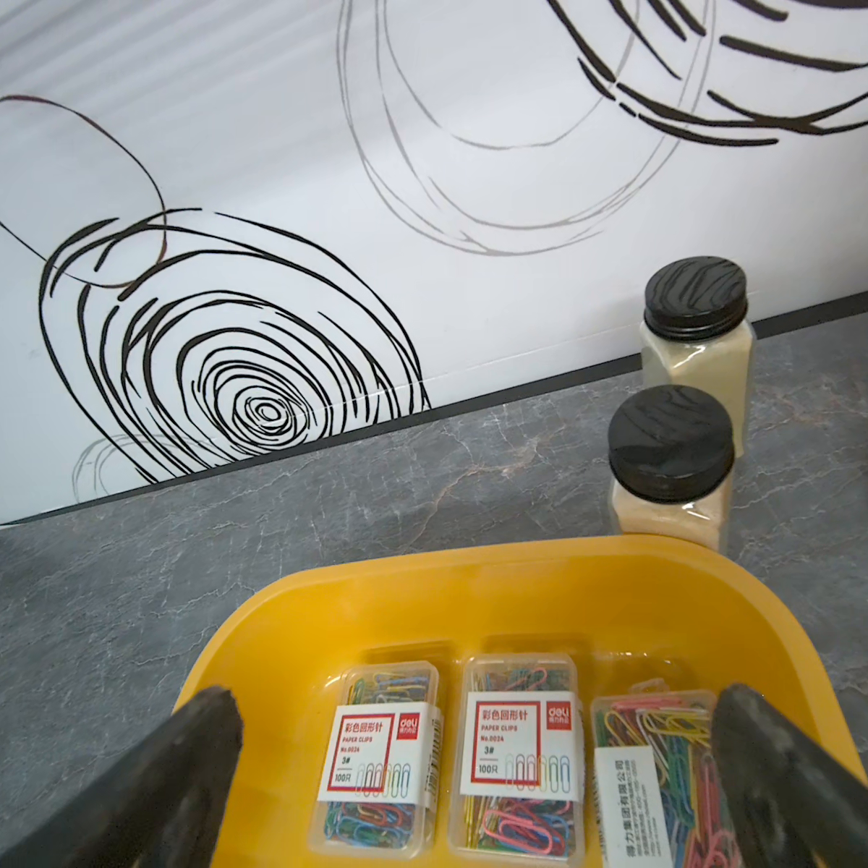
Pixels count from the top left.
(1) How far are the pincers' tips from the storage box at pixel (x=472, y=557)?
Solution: around 11.2 cm
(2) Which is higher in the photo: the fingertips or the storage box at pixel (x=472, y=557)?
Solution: the storage box at pixel (x=472, y=557)
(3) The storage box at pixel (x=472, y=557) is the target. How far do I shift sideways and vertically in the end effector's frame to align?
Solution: left: 0.2 cm / down: 4.9 cm
